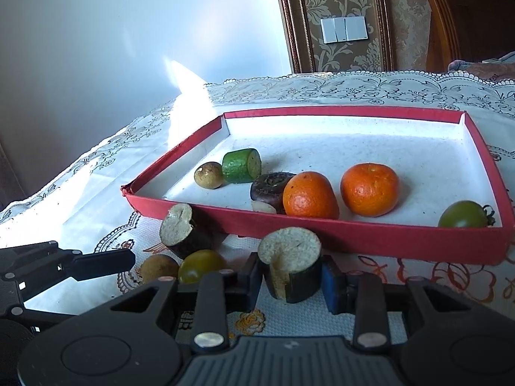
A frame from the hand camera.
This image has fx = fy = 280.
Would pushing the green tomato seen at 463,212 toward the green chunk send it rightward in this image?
no
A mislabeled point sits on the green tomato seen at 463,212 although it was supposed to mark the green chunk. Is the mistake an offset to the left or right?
right
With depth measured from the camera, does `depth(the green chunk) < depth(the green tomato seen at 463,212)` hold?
no
